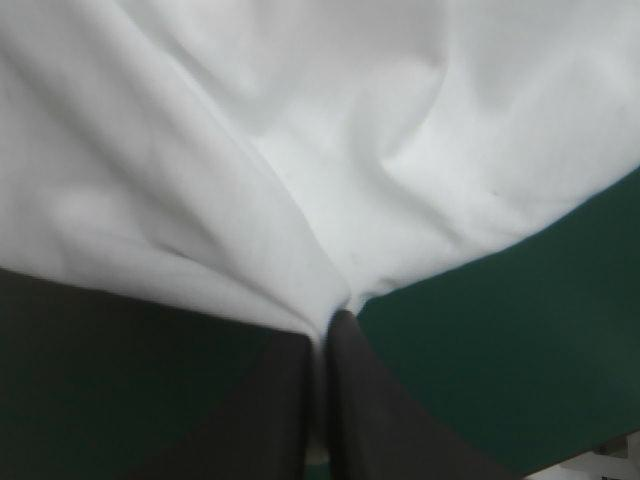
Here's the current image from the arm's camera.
Q1. Next, the distance between the spot at <501, 325> and the spot at <417, 289>.
(a) 41 mm (b) 22 mm
A1. a

Q2. Judge whether the spot at <100, 322> lies more than 400 mm away from the camera.
(a) No (b) Yes
A2. a

Q3. From the spot at <336, 365>, how far is the spot at <552, 271>?
(a) 78 mm (b) 407 mm (c) 135 mm (d) 234 mm
A3. c

Q4. What's the depth of the spot at <501, 325> in this frame?
(a) 197 mm (b) 297 mm (c) 131 mm (d) 447 mm
A4. a

Q5. Does the gap between the lens and the spot at <336, 365> exceed 170 mm?
(a) Yes (b) No
A5. b

Q6. Of the spot at <417, 289> and the spot at <347, 394>, which sits deeper in the scene?
(a) the spot at <417, 289> (b) the spot at <347, 394>
A6. a

Q7. What's the distance to the spot at <563, 353> from the camera position?
(a) 60 mm (b) 112 mm (c) 208 mm (d) 33 mm
A7. c

Q8. Kindly provide the distance between the spot at <100, 322> and the spot at <563, 353>.
(a) 79 mm (b) 181 mm (c) 274 mm (d) 120 mm
A8. b

